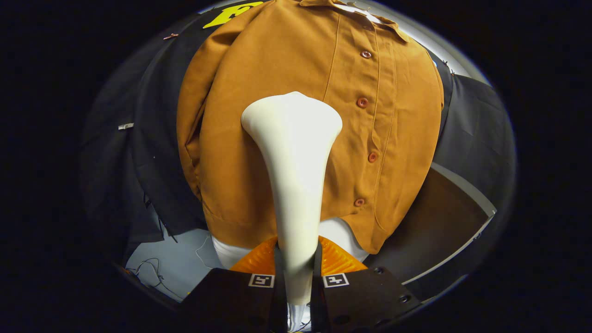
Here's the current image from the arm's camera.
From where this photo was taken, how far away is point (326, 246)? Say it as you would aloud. Five inches.
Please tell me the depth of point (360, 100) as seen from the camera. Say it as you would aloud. Six inches.
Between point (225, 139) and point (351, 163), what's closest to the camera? Point (225, 139).
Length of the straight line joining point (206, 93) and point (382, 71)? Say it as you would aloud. Nine inches.
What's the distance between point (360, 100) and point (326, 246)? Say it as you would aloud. Seven inches.
